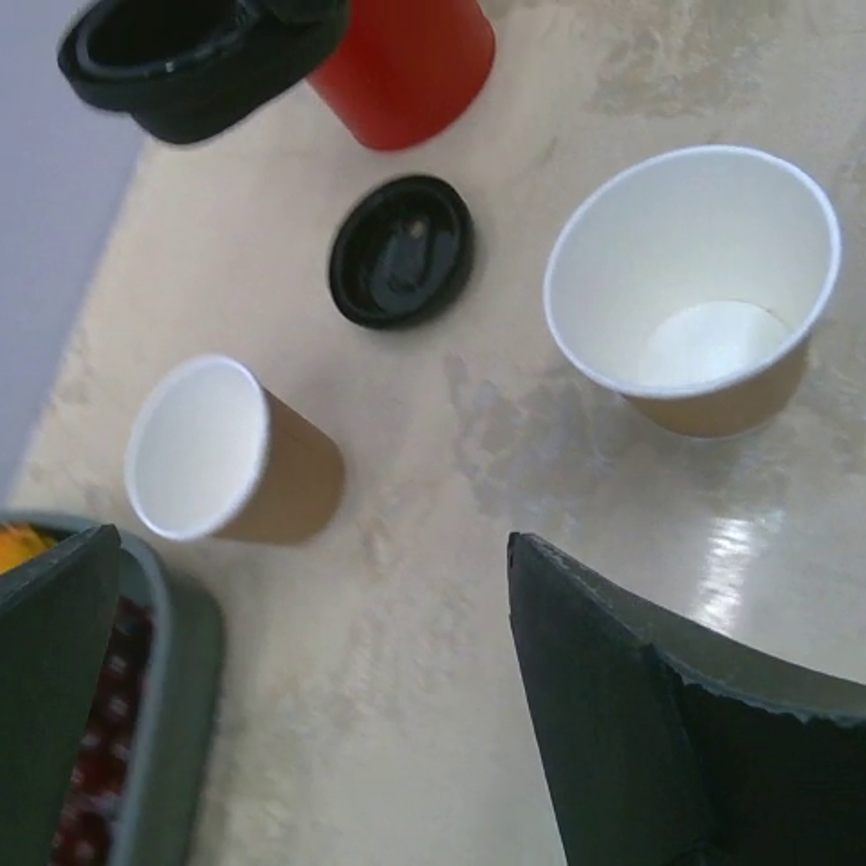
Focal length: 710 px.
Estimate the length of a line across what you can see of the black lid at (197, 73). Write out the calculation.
True span ≈ 6.8 cm
Opposite edges: (62, 73), (309, 73)
Span in pixels = 309 − 62 = 247 px
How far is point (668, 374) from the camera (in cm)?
30.5
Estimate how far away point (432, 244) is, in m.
0.39
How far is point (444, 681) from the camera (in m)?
0.32
